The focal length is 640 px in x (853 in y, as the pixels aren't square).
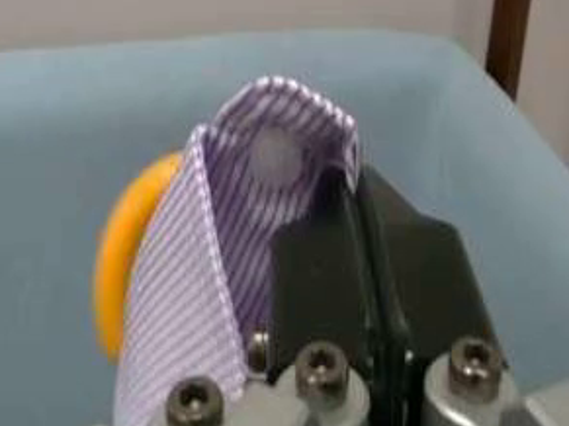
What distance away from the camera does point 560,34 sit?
1.088 metres

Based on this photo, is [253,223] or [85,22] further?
[85,22]

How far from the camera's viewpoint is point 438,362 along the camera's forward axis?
0.094 meters

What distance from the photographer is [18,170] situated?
58.3 cm

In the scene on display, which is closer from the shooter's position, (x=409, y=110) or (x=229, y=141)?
(x=229, y=141)

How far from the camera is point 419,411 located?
0.319 ft

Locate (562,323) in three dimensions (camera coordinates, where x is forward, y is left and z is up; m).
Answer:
(0.665, -0.291, -0.087)

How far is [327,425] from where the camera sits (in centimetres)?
8.8

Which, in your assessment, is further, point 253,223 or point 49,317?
point 49,317

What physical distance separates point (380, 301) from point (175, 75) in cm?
58.0

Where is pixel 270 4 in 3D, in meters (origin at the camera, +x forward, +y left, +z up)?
(0.798, 0.018, 0.195)

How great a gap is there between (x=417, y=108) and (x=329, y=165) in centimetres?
67.0

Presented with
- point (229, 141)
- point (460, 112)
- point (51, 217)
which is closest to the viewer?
point (229, 141)

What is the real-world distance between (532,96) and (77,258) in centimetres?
81.1

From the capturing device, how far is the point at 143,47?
0.684 m

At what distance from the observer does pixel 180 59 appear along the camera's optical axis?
678 mm

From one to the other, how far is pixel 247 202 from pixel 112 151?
502 millimetres

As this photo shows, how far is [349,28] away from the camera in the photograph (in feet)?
2.655

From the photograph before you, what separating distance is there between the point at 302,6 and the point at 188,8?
0.510 feet

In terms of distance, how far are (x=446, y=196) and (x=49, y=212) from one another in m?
0.460

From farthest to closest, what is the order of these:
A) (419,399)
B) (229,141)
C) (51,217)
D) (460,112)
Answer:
(460,112) → (51,217) → (229,141) → (419,399)

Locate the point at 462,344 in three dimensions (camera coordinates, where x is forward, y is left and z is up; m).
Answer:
(0.092, -0.026, -0.014)

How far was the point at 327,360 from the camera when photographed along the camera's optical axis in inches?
3.69
